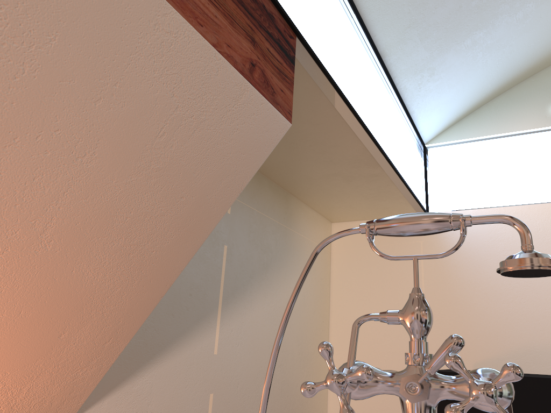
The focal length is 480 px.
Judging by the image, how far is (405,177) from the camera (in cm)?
334

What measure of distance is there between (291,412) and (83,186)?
2.48 m

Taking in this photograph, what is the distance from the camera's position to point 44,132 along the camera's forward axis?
1.02 m

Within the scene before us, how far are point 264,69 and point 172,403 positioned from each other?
1511mm

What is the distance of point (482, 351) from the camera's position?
3299mm

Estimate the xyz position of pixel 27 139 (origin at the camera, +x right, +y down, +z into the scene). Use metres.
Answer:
(-0.52, -0.18, 1.00)

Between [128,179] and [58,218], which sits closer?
[58,218]

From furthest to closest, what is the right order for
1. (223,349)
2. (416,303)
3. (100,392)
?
(223,349) > (100,392) > (416,303)

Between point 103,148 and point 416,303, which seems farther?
point 103,148

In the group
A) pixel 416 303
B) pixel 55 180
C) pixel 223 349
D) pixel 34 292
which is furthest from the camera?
pixel 223 349

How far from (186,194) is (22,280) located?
0.49 meters

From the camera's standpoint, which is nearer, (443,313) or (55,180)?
(55,180)

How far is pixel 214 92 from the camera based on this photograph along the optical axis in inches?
50.7

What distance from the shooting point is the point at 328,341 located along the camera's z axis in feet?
12.5

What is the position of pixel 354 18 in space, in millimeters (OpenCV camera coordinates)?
(416, -1086, 2499)

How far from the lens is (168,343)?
2138 millimetres

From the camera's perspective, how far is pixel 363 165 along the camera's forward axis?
9.32 feet

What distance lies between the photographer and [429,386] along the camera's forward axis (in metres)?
0.56

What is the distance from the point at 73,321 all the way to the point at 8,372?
0.21 meters

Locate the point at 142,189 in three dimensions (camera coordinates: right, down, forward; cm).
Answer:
(-36, -10, 129)

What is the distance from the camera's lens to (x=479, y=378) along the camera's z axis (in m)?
0.52

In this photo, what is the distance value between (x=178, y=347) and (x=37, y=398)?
0.78 m

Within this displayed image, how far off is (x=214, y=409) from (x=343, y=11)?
2.12 meters
